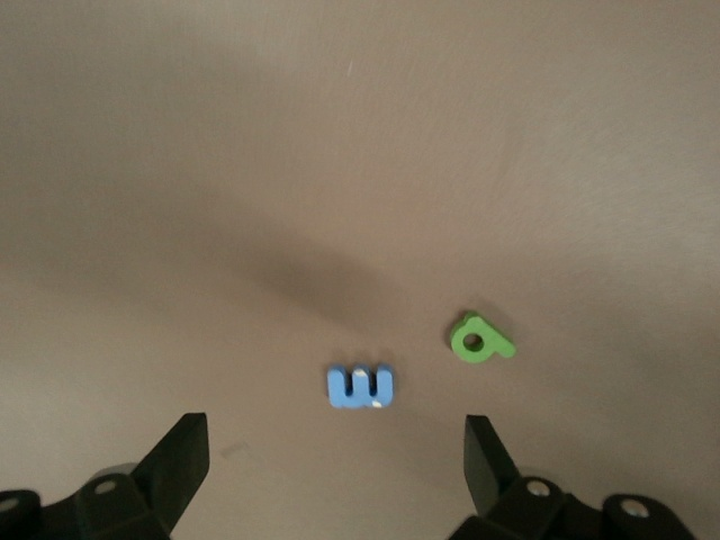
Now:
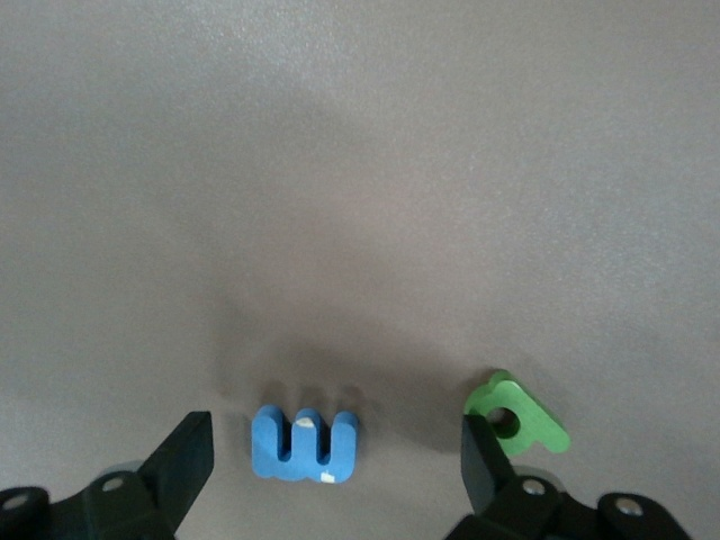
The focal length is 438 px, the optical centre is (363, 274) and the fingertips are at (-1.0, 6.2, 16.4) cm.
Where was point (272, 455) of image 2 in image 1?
[341, 393]
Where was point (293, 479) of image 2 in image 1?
[355, 407]
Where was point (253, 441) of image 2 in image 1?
[329, 386]
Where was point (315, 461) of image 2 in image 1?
[368, 395]
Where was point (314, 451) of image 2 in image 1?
[367, 389]
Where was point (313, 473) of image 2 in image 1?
[367, 402]
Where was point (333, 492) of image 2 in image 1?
[380, 412]
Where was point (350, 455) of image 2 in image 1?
[389, 389]
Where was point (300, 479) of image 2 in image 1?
[360, 407]
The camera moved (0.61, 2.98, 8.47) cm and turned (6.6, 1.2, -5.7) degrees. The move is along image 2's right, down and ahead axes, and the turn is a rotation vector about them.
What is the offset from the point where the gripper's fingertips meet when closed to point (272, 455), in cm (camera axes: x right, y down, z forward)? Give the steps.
Same point in image 1: (341, 393)
Lens distortion: small
Corrected for the turn = (341, 393) rotated by (-6.6, -1.2, 5.7) degrees = (316, 446)
Shift in x = 316 - 272 = 44 px
Pixels from centre = 316 - 363 = -47 px
Depth = (focal length · move right - pixels from centre · move ahead) / shift = (438 · 0.61 - (-47) · 8.47) / 44 = (267.18 - (-398.09)) / 44 = 665.27 / 44 = 15.1 cm
Right of the camera = (x - centre x) · depth / focal length = (272 - 363) · 15.1 / 438 = -3.1 cm
Down from the camera = (y - centre y) · depth / focal length = (455 - 274) · 15.1 / 438 = 6.2 cm
From the fingertips = (right, down, depth) - fingertips = (-3.1, 6.2, 15.1) - (-1.0, 6.2, 16.4) = (-2.1, 0.0, -1.3) cm
Would closing now pinch that exact spot? maybe
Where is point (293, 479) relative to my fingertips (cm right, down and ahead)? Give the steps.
Same point in image 1: (355, 407)
Lens distortion: small
Corrected for the turn = (355, 407) rotated by (-6.6, -1.2, 5.7) degrees = (329, 462)
Shift in x = 329 - 293 = 36 px
Pixels from centre = 329 - 363 = -34 px
Depth = (focal length · move right - pixels from centre · move ahead) / shift = (438 · 0.61 - (-34) · 8.47) / 36 = (267.18 - (-287.98)) / 36 = 555.16 / 36 = 15.4 cm
Right of the camera = (x - centre x) · depth / focal length = (293 - 363) · 15.4 / 438 = -2.5 cm
Down from the camera = (y - centre y) · depth / focal length = (479 - 274) · 15.4 / 438 = 7.2 cm
From the fingertips = (right, down, depth) - fingertips = (-2.5, 7.2, 15.4) - (-1.0, 6.2, 16.4) = (-1.5, 1.0, -1.0) cm
Would closing now pinch that exact spot? yes
